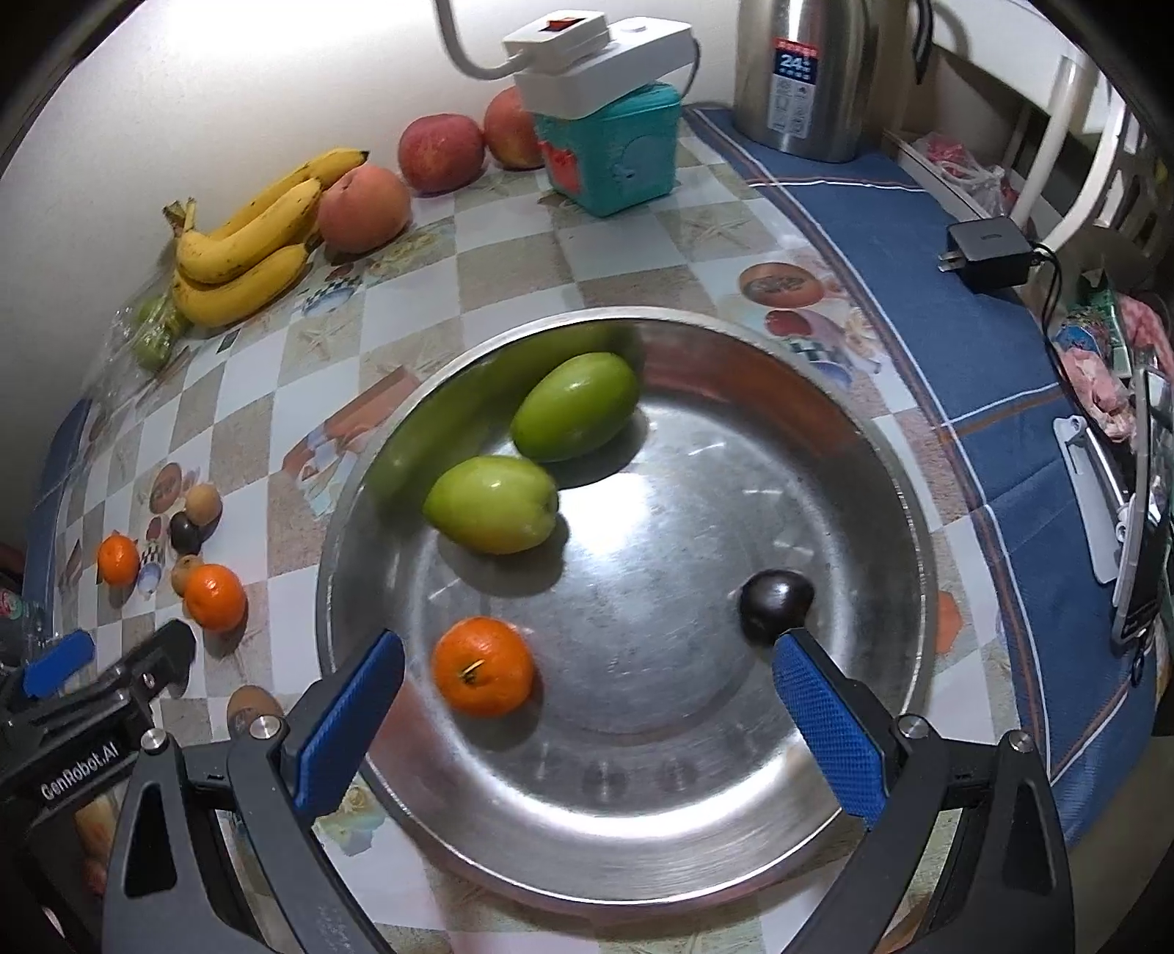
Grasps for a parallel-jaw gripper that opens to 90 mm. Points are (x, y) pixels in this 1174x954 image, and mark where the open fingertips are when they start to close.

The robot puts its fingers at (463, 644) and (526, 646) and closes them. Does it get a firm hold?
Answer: No

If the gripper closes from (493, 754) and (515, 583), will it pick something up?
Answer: Yes

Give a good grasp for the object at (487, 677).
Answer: [[489, 593], [497, 743]]

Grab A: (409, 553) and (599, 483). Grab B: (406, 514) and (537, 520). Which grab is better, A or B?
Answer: A

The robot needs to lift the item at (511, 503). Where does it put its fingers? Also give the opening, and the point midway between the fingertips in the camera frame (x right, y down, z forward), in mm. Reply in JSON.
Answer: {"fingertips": [[478, 583], [519, 453]], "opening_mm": 58, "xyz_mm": [-35, 5, 181]}

